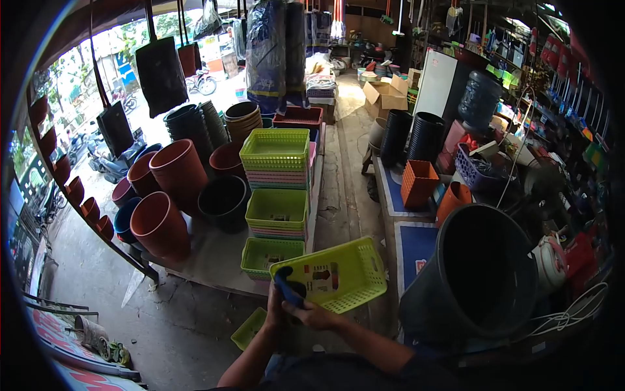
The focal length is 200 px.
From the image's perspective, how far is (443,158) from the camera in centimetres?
132.1

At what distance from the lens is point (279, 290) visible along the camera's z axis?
0.398 metres

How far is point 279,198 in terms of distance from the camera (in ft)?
3.105

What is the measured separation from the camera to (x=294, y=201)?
94.7cm

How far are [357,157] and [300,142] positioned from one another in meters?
1.555

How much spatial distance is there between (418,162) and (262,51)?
112.6cm

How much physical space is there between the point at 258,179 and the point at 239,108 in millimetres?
770

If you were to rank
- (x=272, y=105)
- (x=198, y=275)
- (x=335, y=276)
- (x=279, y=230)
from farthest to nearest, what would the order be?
1. (x=198, y=275)
2. (x=279, y=230)
3. (x=335, y=276)
4. (x=272, y=105)

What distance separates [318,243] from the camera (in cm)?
152.3

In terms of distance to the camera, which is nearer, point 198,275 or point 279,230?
point 279,230

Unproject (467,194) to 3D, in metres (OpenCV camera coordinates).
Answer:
(0.896, -0.018, 0.916)

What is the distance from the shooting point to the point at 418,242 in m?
1.151

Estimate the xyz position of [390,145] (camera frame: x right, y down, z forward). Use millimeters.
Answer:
(606, -415, 1476)

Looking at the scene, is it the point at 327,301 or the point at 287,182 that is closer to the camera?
the point at 327,301

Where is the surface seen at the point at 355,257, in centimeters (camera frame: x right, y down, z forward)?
(12.3, 17.5, 56.3)

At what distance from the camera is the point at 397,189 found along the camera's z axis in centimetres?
140.3

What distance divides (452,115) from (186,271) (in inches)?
81.40

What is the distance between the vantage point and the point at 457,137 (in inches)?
43.95

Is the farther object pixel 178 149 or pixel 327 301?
pixel 178 149

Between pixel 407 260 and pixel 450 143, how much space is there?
0.933 meters

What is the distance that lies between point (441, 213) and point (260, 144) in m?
1.114

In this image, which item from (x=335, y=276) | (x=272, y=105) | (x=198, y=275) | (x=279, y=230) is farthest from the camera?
(x=198, y=275)

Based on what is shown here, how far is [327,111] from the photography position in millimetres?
2629
